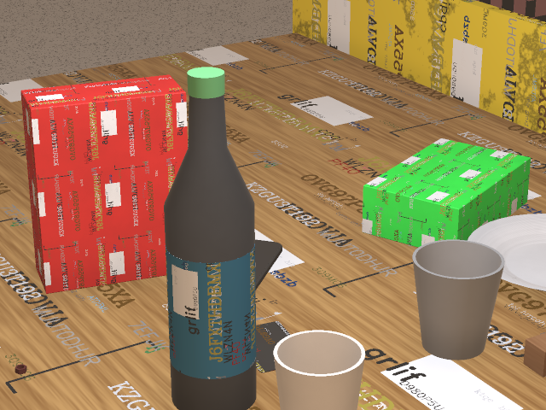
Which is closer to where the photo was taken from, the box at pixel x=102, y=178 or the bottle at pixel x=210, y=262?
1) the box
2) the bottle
2) the bottle
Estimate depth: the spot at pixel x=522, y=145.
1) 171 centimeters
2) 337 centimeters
1) 171 centimeters
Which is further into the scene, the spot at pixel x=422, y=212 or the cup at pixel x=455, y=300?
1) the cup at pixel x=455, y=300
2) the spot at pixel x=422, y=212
2) the spot at pixel x=422, y=212
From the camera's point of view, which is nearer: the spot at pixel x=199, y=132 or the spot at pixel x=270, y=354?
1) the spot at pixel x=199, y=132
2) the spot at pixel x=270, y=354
1) the spot at pixel x=199, y=132
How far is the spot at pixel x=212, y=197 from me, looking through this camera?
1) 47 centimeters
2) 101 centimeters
2) 101 centimeters
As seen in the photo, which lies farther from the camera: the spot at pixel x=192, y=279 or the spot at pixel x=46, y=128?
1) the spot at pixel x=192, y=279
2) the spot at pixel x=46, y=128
2) the spot at pixel x=46, y=128
